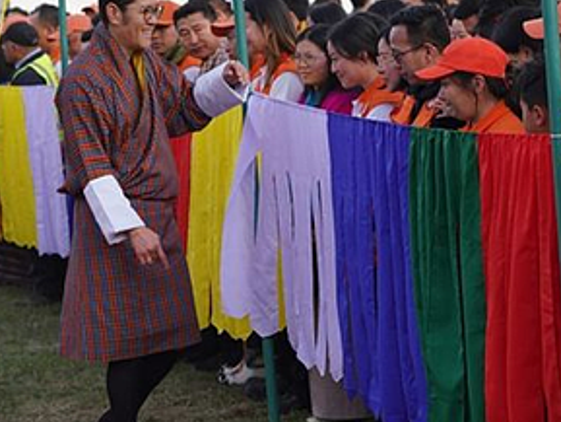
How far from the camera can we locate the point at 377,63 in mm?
7390

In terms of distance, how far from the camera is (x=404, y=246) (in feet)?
19.8

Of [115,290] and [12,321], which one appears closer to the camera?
[115,290]

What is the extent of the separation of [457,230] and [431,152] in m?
0.25

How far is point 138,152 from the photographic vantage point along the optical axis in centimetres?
699

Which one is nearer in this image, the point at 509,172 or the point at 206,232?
the point at 509,172

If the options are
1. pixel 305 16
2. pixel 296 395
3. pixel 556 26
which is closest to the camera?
pixel 556 26

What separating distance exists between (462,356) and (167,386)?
3498mm

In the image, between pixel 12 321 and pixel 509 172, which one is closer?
pixel 509 172

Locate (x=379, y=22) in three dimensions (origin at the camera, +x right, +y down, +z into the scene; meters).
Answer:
(0.41, -0.77, 7.72)

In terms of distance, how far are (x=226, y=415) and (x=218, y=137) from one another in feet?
4.04

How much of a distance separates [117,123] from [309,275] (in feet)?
2.97

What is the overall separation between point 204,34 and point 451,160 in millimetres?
3910

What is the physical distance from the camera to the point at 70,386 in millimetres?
9121

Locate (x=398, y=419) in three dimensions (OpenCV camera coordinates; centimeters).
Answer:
(39, 69, 633)

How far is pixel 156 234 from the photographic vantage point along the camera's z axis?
694cm

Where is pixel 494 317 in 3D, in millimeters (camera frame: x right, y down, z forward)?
(612, 306, 5461)

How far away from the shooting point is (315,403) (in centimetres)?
800

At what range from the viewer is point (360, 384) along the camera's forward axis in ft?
21.9

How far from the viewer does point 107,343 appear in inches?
275

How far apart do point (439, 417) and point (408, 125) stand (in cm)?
98

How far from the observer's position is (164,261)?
273 inches

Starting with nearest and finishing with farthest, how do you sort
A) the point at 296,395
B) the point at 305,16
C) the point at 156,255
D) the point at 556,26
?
the point at 556,26, the point at 156,255, the point at 296,395, the point at 305,16
